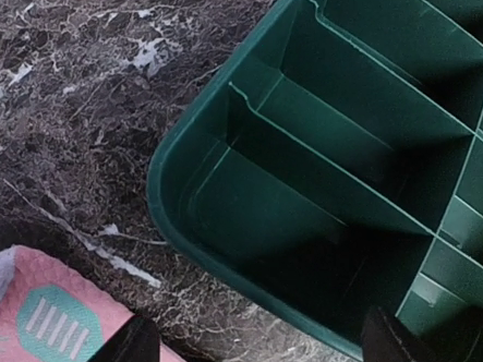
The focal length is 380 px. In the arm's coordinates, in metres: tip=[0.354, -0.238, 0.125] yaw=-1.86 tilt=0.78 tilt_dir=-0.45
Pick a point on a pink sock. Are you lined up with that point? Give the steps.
Pink sock: at (35, 320)
Where the gripper would land if lowered vertically: (228, 296)
Error right in the picture ≈ -0.109 m
Error up in the picture ≈ -0.020 m
Picture right, in the arm's axes = (cos(yaw), sin(yaw)) = (cos(-1.86), sin(-1.86)) = (-0.285, -0.958)
Picture up, in the arm's axes = (-sin(yaw), cos(yaw)) = (0.958, -0.285)
Move = error right × picture right + error up × picture up = -0.109 × (-0.285, -0.958) + (-0.020) × (0.958, -0.285) = (0.012, 0.110) m
Target = tip + move = (0.354, -0.238) + (0.012, 0.110) = (0.366, -0.128) m
Distance to move = √(0.012² + 0.110²) = 0.111 m
Lined up (within 0.02 m)? 0.111 ≥ 0.02, so no
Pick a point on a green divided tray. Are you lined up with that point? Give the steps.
Green divided tray: at (394, 151)
Where the gripper would land if lowered vertically: (228, 296)
Error right in the picture ≈ 0.107 m
Error up in the picture ≈ 0.086 m
Picture right, in the arm's axes = (cos(yaw), sin(yaw)) = (cos(-1.86), sin(-1.86)) = (-0.285, -0.958)
Picture up, in the arm's axes = (-sin(yaw), cos(yaw)) = (0.958, -0.285)
Move = error right × picture right + error up × picture up = 0.107 × (-0.285, -0.958) + 0.086 × (0.958, -0.285) = (0.052, -0.127) m
Target = tip + move = (0.354, -0.238) + (0.052, -0.127) = (0.406, -0.365) m
Distance to move = √(0.052² + (-0.127)²) = 0.137 m
Lined up (within 0.02 m)? 0.137 ≥ 0.02, so no
